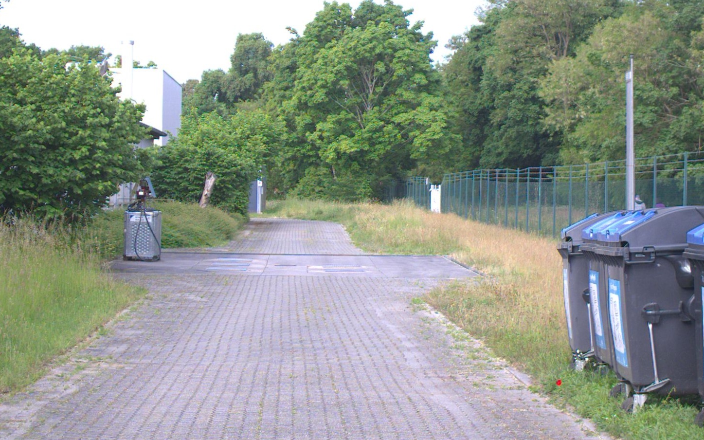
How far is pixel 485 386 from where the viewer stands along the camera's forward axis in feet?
48.4

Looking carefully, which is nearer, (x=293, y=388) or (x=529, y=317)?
(x=293, y=388)

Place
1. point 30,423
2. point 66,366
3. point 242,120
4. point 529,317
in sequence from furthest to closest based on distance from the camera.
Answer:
point 242,120 > point 529,317 > point 66,366 > point 30,423

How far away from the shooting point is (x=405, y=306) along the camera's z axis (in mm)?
25585

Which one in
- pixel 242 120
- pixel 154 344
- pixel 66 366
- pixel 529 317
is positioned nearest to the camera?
pixel 66 366

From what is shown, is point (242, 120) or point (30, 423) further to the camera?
point (242, 120)

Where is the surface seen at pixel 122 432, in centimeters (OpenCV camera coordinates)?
(-153, 141, 1111)

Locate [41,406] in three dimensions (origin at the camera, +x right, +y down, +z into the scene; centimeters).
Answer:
(-229, 137, 1230)

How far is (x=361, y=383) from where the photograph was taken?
14544 mm

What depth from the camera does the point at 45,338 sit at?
1563 centimetres

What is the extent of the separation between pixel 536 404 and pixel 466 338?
6.30 m

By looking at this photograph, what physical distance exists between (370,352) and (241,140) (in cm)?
5455

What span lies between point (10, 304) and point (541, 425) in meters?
6.03

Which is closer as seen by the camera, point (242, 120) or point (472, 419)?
point (472, 419)

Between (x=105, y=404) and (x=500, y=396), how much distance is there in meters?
3.30

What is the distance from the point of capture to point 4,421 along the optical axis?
1142 centimetres

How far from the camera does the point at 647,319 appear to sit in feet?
36.3

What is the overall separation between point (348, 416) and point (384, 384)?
8.60 ft

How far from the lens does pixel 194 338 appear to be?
61.9 feet

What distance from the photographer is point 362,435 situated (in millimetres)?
10969

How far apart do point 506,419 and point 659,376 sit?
1.42m

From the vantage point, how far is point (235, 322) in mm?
21351

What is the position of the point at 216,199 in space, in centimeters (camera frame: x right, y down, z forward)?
(-440, -65, 5417)
